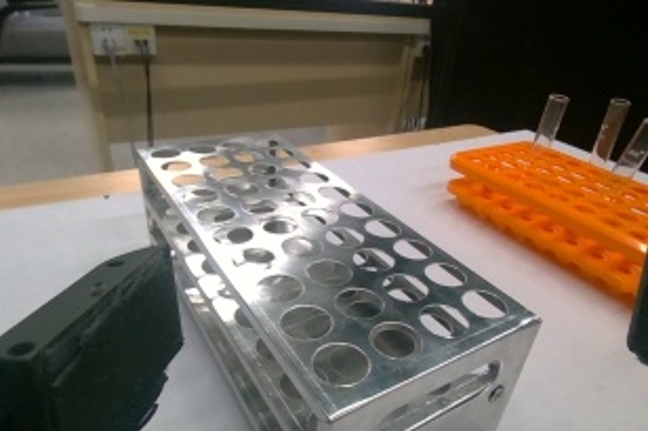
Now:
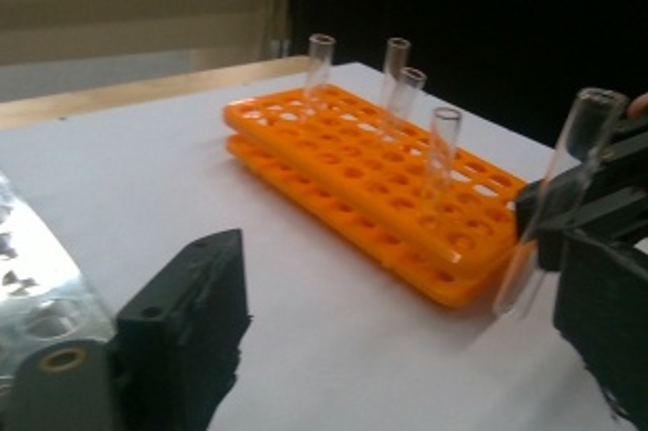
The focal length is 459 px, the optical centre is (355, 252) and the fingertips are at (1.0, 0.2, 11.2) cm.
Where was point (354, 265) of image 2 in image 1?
[586, 293]
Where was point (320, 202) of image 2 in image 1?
[548, 237]
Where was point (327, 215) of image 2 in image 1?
[557, 248]
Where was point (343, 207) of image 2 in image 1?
[570, 241]
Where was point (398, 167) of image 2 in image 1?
[623, 207]
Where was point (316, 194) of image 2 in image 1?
[541, 230]
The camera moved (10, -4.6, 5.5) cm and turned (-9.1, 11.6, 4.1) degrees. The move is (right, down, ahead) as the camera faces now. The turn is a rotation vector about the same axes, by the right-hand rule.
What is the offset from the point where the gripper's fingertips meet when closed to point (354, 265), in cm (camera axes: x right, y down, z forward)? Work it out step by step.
Match in image 1: (586, 293)
Lens distortion: small
With the camera's turn undone = (586, 293) rotated by (9.1, -11.6, -4.1) degrees = (479, 207)
Parallax in x = 479 − 354 = 125 px
Pixels from centre = 479 − 355 = 124 px
Depth = (focal length × move right − pixels from centre × move ahead) / parallax = (459 × 10 − 124 × 5.5) / 125 = (4590 − 682) / 125 = 3908 / 125 = 31.3 cm
Right of the camera = (x − centre x) × depth / focal length = (354 − 355) × 31.3 / 459 = -0.1 cm
Down from the camera = (y − centre y) × depth / focal length = (265 − 252) × 31.3 / 459 = 0.9 cm
From the fingertips = (right, down, depth) − fingertips = (-0.1, 0.9, 31.3) − (1.0, 0.2, 11.2) = (-1.1, 0.7, 20.1) cm
Would closing now pinch that exact spot? no
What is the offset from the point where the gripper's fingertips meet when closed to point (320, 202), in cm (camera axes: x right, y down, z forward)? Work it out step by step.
Match in image 1: (548, 237)
Lens distortion: small
With the camera's turn undone = (548, 237) rotated by (9.1, -11.6, -4.1) degrees = (444, 156)
Parallax in x = 444 − 320 = 124 px
Pixels from centre = 444 − 355 = 89 px
Depth = (focal length × move right − pixels from centre × move ahead) / parallax = (459 × 10 − 89 × 5.5) / 124 = (4590 − 489.5) / 124 = 4100.5 / 124 = 33.1 cm
Right of the camera = (x − centre x) × depth / focal length = (320 − 355) × 33.1 / 459 = -2.5 cm
Down from the camera = (y − centre y) × depth / focal length = (202 − 252) × 33.1 / 459 = -3.6 cm
From the fingertips = (right, down, depth) − fingertips = (-2.5, -3.6, 33.1) − (1.0, 0.2, 11.2) = (-3.5, -3.8, 21.9) cm
Would closing now pinch that exact spot? no
